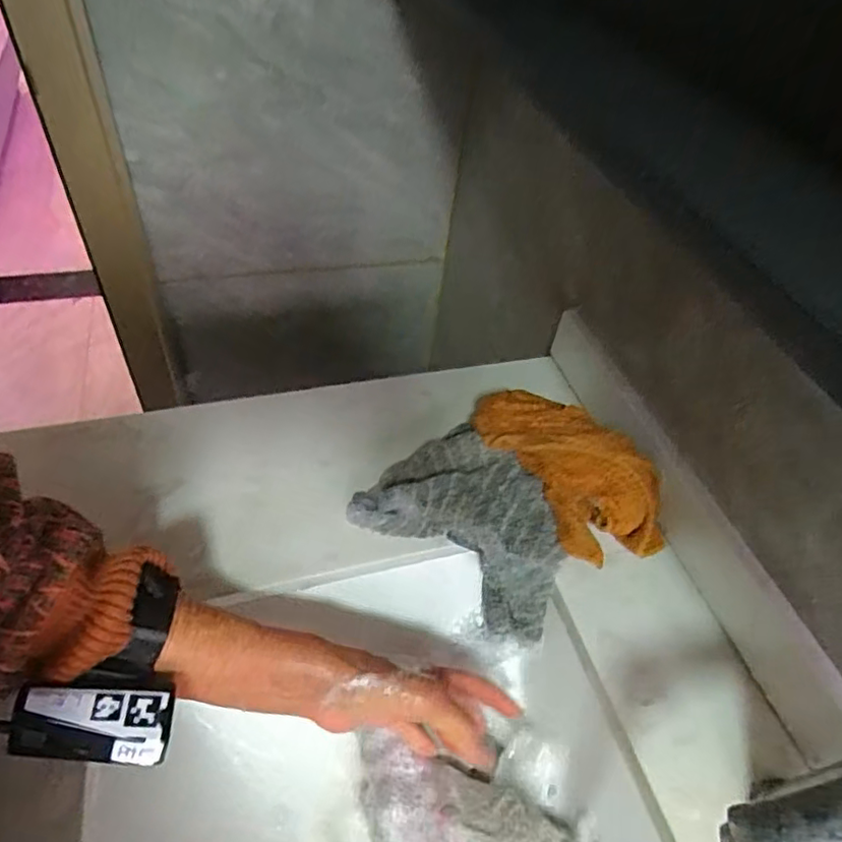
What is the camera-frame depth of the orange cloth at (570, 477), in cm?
44.0
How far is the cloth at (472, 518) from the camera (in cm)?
46.9
